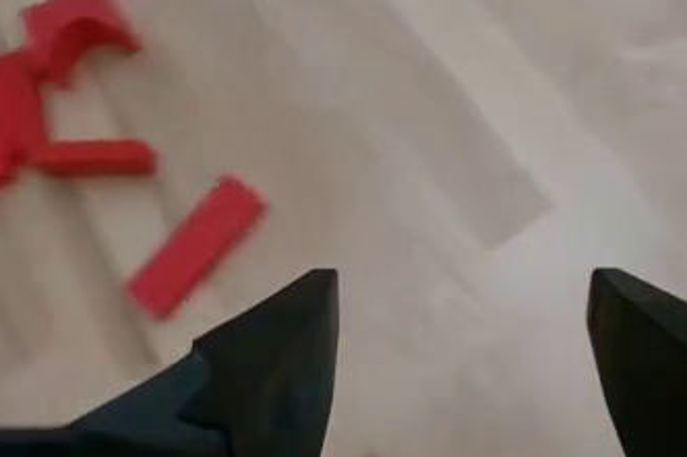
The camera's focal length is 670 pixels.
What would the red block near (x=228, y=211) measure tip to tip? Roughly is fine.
roughly 9 cm
